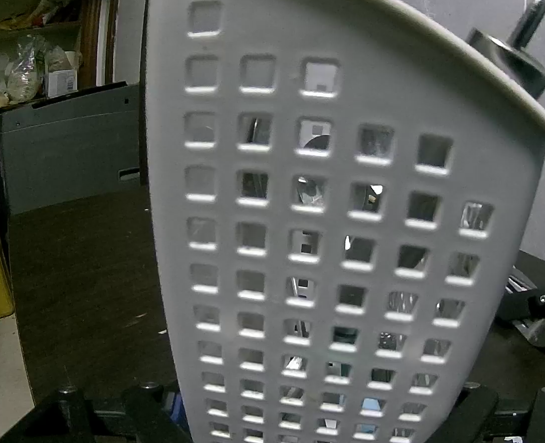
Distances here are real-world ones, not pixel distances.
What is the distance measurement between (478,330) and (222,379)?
0.210ft

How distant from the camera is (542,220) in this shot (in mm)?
359

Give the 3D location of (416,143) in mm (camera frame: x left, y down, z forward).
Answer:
(-25, -14, 61)

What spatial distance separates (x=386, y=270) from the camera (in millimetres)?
70

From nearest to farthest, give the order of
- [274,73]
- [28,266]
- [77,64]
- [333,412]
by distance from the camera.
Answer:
[274,73], [333,412], [28,266], [77,64]

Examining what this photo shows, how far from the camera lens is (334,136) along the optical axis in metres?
0.065

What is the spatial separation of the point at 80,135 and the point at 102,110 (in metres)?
0.099

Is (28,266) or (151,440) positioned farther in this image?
(28,266)

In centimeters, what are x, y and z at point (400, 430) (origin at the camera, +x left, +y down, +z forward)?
(-3.4, 5.7, 8.6)

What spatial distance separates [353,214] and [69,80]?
1.941 meters

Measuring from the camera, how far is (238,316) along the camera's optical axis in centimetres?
8.0

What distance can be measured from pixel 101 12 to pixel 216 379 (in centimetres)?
200.7

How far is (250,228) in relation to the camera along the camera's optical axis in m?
0.076

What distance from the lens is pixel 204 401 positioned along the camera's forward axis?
0.090 m

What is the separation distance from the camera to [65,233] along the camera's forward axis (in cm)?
35.4

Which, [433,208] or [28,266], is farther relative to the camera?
[28,266]

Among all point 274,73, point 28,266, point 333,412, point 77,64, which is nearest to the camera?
point 274,73

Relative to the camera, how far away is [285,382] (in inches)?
3.26

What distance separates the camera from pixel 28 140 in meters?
0.879

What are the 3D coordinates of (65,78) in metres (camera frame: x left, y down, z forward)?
(1.023, -0.734, 1.535)

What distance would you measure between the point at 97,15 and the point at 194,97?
199.5 centimetres

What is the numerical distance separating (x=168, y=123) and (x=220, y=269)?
3.1cm

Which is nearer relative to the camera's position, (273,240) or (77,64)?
(273,240)
